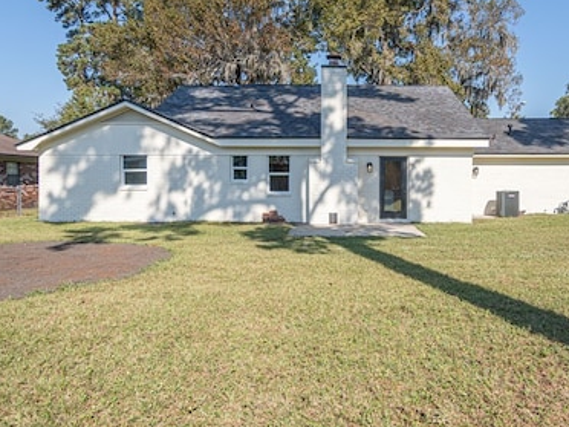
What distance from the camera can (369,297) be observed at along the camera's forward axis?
6.20 m

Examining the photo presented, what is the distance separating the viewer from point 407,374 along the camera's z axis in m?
3.89

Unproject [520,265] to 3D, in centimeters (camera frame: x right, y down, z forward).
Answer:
(405, 89, 794)

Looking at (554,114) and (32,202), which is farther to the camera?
(554,114)

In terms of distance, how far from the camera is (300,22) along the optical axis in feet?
97.8

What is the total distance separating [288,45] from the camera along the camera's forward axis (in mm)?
27880

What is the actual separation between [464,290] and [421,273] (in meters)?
1.21

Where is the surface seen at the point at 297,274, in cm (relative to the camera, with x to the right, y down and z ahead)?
(23, 94, 770)

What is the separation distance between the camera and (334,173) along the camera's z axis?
14.9 meters

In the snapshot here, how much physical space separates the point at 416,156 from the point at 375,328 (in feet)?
35.8

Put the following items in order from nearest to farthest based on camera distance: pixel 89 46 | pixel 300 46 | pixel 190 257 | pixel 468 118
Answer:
pixel 190 257 < pixel 468 118 < pixel 300 46 < pixel 89 46

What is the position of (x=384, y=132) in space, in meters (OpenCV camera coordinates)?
(3.25, -2.63, 15.20)

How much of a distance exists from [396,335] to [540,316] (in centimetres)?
178

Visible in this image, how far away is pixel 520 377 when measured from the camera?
12.2 ft

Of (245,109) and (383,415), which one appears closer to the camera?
(383,415)

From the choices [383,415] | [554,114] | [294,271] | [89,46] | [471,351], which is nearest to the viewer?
[383,415]

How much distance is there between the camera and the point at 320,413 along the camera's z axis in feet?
11.1

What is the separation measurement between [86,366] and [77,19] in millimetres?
41140

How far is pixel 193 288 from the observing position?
23.0ft

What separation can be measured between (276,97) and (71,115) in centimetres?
1713

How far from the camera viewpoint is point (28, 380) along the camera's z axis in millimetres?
4164

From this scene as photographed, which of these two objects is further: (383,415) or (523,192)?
(523,192)

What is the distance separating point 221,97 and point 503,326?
16.7 meters
